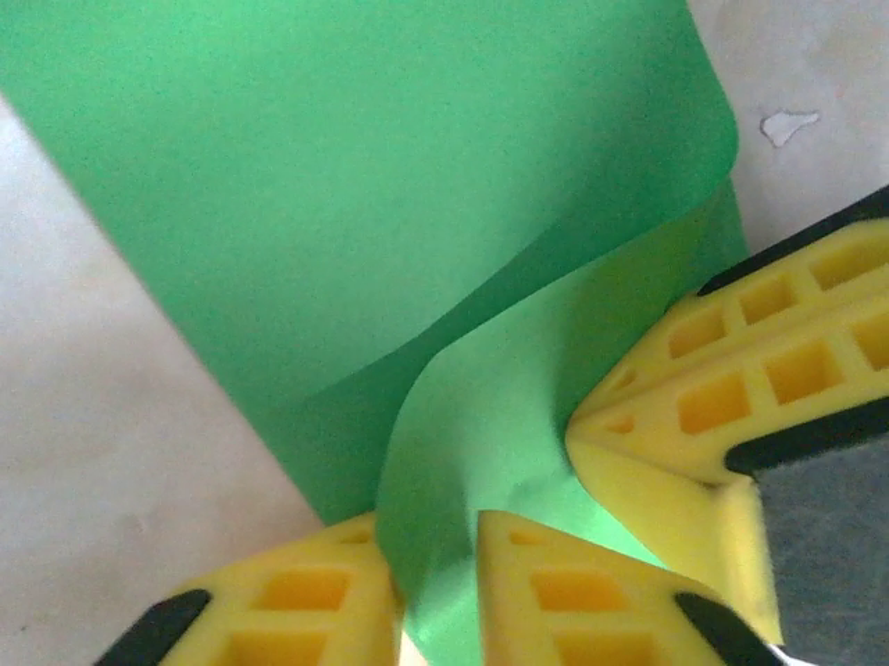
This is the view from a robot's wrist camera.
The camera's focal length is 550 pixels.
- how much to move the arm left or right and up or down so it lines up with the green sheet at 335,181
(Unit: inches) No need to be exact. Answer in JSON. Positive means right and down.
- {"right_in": -1, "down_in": -2}
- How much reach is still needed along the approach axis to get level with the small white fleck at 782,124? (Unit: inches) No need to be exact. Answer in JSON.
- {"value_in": 2}
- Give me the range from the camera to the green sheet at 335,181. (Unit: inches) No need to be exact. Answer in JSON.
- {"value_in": 3}
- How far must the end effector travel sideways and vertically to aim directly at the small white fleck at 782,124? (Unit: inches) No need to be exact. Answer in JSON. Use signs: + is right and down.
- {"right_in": 3, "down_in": -2}
